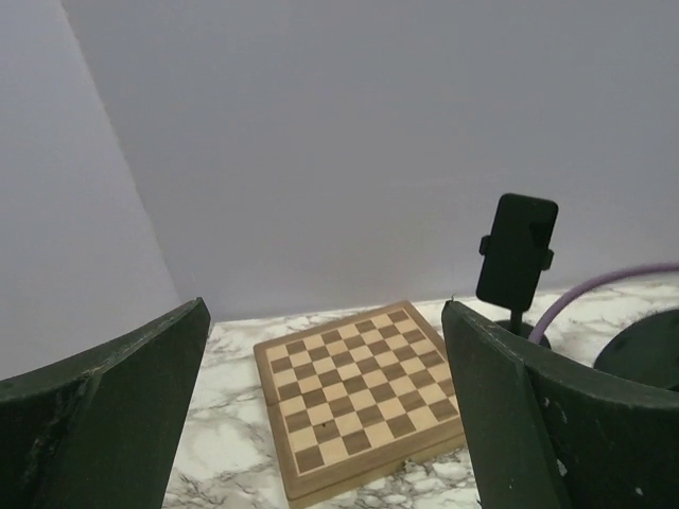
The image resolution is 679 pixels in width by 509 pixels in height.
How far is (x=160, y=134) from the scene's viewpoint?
0.644m

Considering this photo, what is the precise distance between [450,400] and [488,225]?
318 mm

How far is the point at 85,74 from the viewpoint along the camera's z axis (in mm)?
583

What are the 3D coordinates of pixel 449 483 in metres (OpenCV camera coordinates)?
(0.126, 0.263, 0.485)

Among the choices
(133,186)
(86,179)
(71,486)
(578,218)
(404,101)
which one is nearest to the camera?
(71,486)

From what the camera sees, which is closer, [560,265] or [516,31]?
[516,31]

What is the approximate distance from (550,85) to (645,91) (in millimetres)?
146

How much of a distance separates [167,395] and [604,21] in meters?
0.717

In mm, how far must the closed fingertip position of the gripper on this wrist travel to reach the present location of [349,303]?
657

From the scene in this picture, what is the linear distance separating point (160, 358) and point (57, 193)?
0.498 m

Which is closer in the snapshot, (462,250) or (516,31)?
(516,31)

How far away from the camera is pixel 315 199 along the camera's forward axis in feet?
2.293

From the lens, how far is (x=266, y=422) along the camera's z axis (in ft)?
1.942

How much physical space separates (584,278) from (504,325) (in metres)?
0.244

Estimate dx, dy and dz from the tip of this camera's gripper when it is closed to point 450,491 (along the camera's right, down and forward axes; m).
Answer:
(0.131, 0.250, 0.327)

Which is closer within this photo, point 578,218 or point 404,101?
point 404,101

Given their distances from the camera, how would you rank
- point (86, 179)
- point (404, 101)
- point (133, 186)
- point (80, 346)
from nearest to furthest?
1. point (80, 346)
2. point (86, 179)
3. point (404, 101)
4. point (133, 186)

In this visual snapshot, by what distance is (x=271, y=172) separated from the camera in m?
0.676

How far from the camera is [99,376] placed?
0.083 metres

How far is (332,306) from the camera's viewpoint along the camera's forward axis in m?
0.807

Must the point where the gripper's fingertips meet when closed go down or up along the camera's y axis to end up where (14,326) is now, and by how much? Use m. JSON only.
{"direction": "down", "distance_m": 0.048}

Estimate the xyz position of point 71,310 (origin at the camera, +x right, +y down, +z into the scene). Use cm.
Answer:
(-32.6, 6.1, 49.5)

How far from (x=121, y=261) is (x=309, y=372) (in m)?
0.326

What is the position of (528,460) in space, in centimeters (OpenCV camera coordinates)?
(3.8, 4.1, 8.3)

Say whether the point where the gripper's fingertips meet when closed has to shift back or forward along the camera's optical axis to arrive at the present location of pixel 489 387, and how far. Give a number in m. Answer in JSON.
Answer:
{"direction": "back", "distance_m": 0.044}

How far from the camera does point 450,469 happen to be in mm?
499

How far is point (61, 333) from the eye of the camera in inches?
18.64
